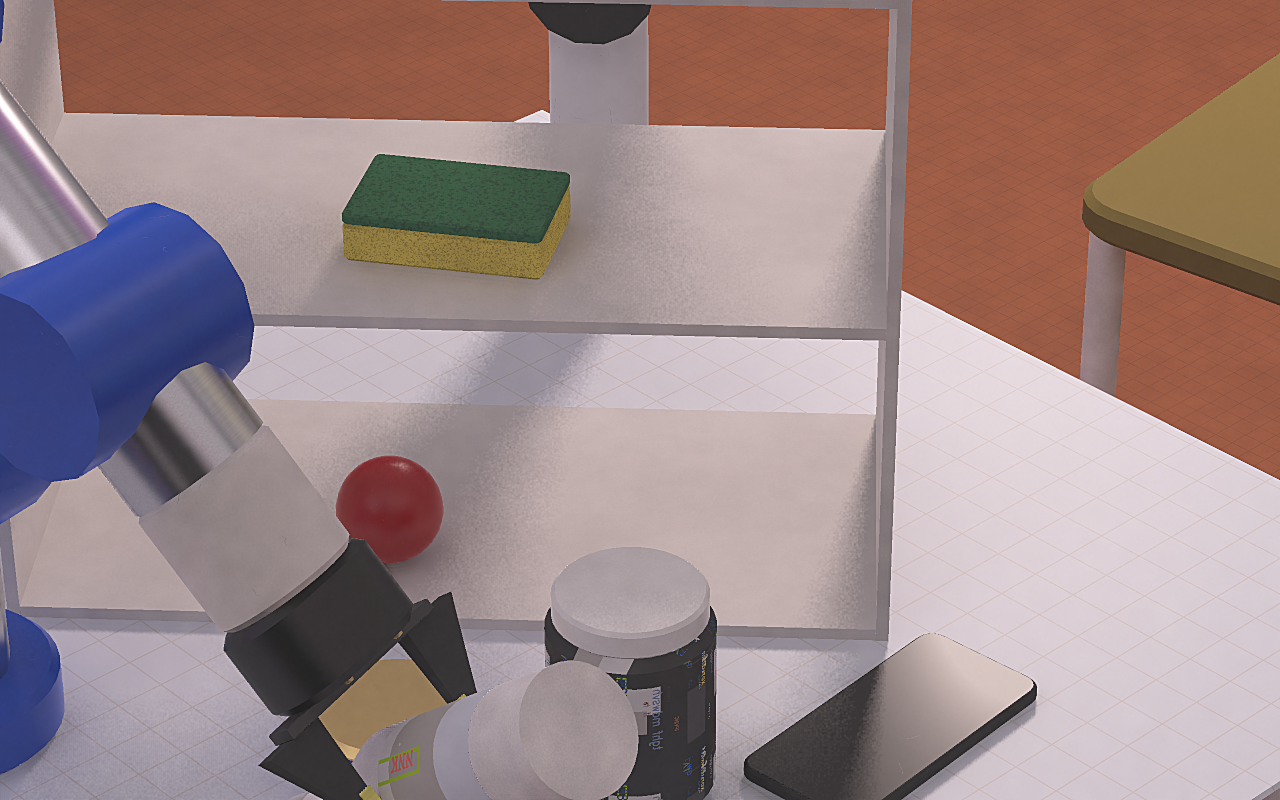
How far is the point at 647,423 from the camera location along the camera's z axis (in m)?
2.13

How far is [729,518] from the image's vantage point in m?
2.05

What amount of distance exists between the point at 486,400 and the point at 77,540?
262 millimetres

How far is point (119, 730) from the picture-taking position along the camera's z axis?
1897 mm

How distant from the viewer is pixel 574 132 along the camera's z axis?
204.0cm

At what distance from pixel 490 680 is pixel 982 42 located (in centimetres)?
223.6

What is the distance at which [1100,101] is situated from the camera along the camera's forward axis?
12.934ft

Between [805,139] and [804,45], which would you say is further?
[804,45]

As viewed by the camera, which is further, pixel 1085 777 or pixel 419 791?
pixel 1085 777

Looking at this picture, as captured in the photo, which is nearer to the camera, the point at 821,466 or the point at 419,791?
the point at 419,791

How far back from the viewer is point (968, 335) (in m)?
2.22

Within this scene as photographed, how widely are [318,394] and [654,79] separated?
1.86 meters

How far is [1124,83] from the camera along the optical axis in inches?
156.58

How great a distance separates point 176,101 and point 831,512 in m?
2.02

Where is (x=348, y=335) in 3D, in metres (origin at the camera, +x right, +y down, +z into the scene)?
(-0.171, -0.038, 2.224)

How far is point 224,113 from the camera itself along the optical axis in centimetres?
392.7

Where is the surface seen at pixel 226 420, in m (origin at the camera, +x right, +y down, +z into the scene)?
(-0.177, 0.009, 1.629)
